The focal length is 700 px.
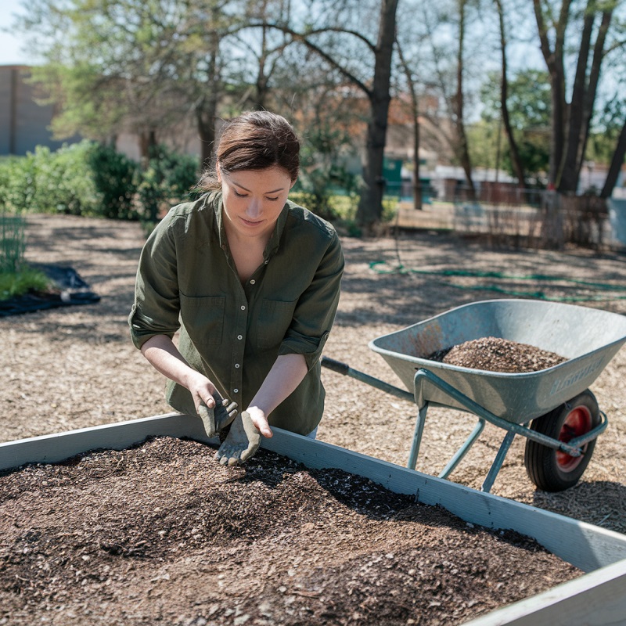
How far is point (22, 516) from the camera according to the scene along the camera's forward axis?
189 centimetres

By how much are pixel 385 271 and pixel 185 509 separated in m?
8.44

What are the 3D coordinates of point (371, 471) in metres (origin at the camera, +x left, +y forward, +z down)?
(-0.18, 2.15, 0.49)

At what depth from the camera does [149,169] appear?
1802 centimetres

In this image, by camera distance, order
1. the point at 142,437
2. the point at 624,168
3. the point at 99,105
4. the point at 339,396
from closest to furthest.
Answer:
the point at 142,437
the point at 339,396
the point at 99,105
the point at 624,168

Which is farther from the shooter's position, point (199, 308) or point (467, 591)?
point (199, 308)

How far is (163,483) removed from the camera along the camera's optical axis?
2.08 meters

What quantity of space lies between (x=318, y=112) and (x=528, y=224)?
5.14 m

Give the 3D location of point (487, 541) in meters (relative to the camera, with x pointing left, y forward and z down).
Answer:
(-0.45, 1.80, 0.59)

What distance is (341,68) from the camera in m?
14.4

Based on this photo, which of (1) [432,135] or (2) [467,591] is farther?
(1) [432,135]

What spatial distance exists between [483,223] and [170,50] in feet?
23.7

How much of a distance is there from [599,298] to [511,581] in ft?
23.9

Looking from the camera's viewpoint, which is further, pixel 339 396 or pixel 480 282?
pixel 480 282

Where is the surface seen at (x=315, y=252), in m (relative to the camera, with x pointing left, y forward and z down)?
(-0.01, 2.09, -0.18)

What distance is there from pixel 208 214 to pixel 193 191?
29 cm

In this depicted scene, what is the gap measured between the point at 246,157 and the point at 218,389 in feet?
2.80

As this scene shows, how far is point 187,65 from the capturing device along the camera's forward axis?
14.4 metres

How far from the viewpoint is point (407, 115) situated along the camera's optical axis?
79.4ft

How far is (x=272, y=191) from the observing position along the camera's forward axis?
1887 mm

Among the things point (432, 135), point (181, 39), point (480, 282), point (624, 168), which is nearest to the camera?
point (480, 282)

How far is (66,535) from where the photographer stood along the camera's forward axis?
1795 millimetres

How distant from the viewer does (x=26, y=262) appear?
8.46 m
